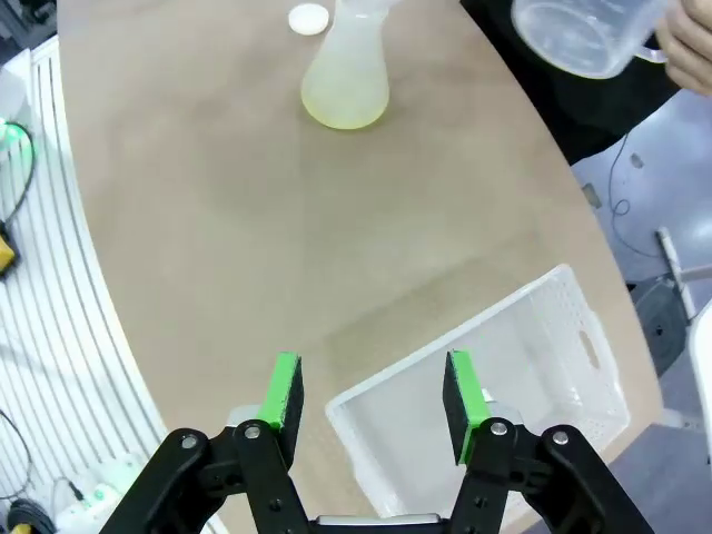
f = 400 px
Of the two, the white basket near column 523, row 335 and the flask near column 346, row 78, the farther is the white basket.
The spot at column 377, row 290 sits 427 mm from the camera.
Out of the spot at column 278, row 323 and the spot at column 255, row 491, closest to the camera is the spot at column 255, row 491.
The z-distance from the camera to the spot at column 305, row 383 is 404 mm.
